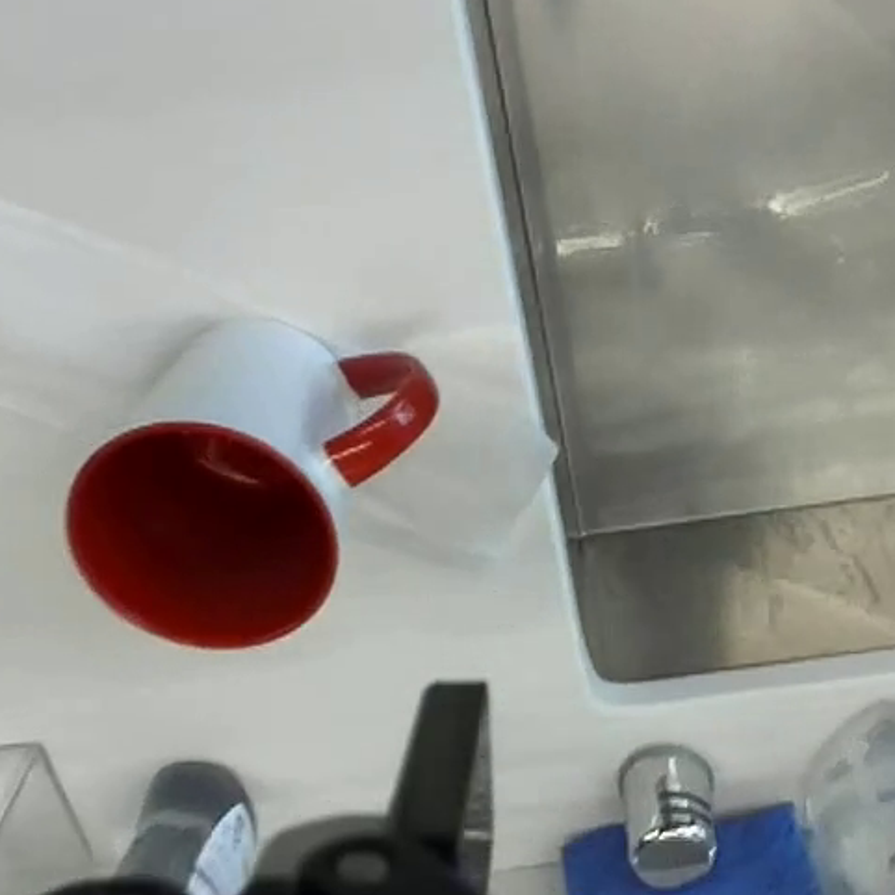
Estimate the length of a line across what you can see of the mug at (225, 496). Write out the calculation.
True size: about 12.7 cm
Edge pixels: (145, 629), (319, 341)
Size in pixels = sqrt((319 - 145)^2 + (629 - 341)^2) = 336 px
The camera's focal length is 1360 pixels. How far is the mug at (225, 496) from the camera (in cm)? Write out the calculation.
Distance from the camera = focal length * true size / size in pixels = 1360 * 12.7 / 336 = 51.4 cm
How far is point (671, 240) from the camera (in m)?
0.705
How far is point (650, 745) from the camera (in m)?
0.640
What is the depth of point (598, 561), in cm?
75.9
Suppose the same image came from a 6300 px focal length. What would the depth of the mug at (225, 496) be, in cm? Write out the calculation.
Distance from the camera = focal length * true size / size in pixels = 6300 * 12.7 / 336 = 238.1 cm
